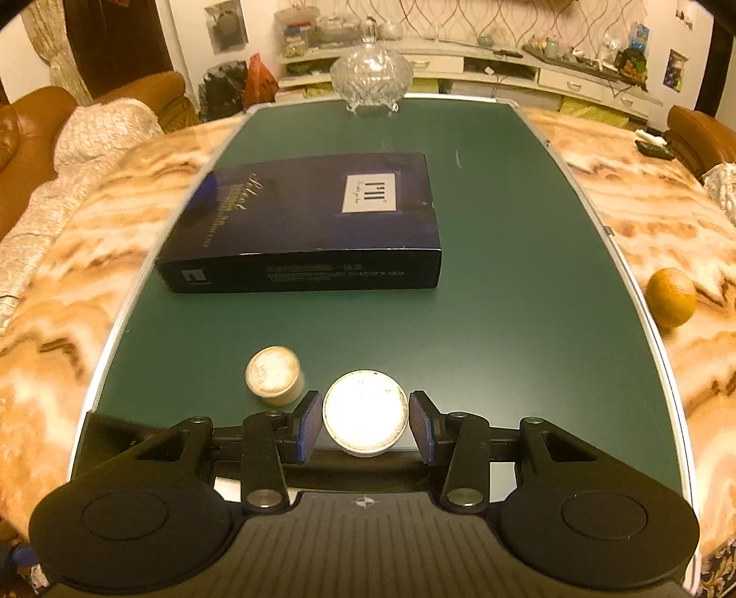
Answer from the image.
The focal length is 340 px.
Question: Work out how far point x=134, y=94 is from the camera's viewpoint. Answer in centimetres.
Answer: ~93.7 centimetres

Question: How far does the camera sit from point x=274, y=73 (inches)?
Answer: ~64.4 inches

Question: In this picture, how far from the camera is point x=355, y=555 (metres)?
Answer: ~0.043 metres

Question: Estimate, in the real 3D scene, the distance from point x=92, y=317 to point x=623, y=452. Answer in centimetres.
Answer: ~58.4 centimetres

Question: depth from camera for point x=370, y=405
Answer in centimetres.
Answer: ~13.9 centimetres

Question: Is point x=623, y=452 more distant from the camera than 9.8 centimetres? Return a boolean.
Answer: True

